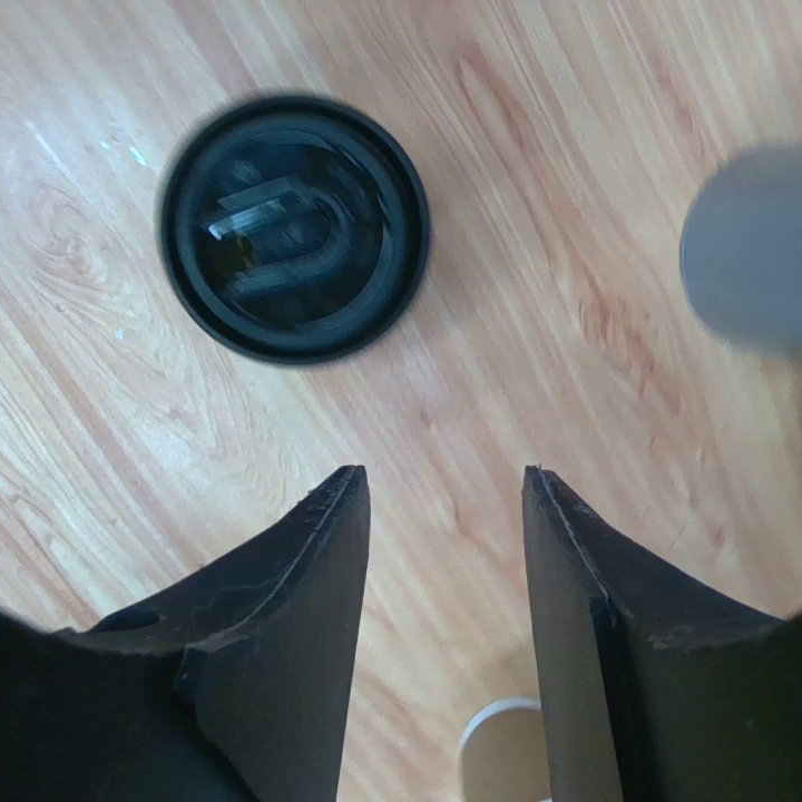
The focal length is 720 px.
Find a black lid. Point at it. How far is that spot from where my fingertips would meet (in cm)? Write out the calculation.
Where the fingertips would meet: pixel (443, 481), depth ≈ 14.9 cm
Black lid: pixel (294, 218), depth ≈ 22.3 cm
Forward = object depth − fingertip depth = 22.3 − 14.9 = 7.4 cm
Right of the fingertips ≈ -4.7 cm
Down from the fingertips ≈ -7.3 cm
Distance = √(forward² + right² + down²) = √(7.4² + (-4.7)² + (-7.3)²) = 11.4 cm
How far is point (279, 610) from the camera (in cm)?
7.6
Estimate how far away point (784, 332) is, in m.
0.296
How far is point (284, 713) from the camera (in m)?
0.075
